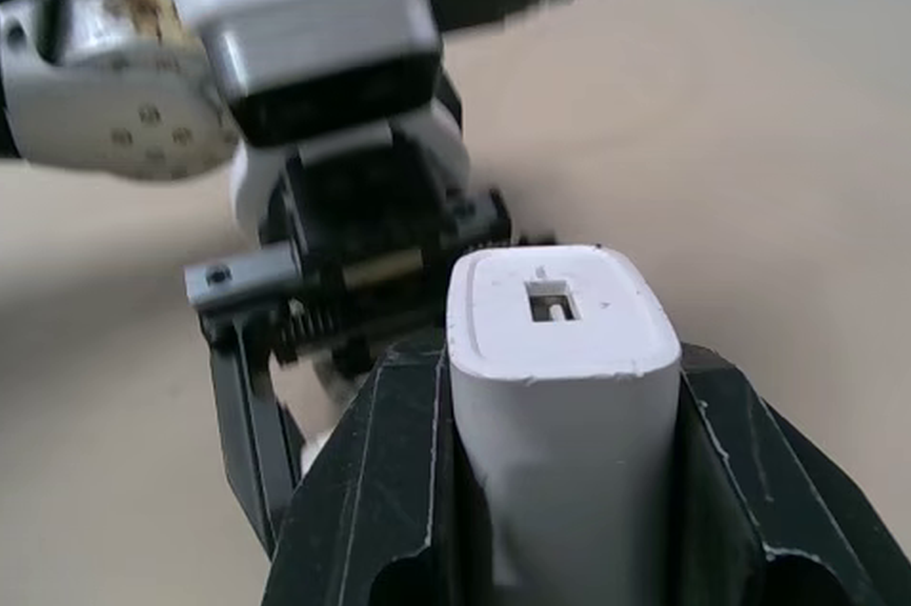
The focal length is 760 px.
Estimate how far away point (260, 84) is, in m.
0.134
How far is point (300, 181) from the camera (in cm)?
18.0
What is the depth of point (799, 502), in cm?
6.2
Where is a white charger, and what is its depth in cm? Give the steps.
Pixel: (565, 351)
Edge pixels: (477, 481), (667, 478)
Apparent size = √((667 - 477)² + (481 - 478)²) = 190 px
Real size ≈ 1.8 cm
Depth = focal length · real size / apparent size = 760 · 1.8 / 190 = 7.2 cm
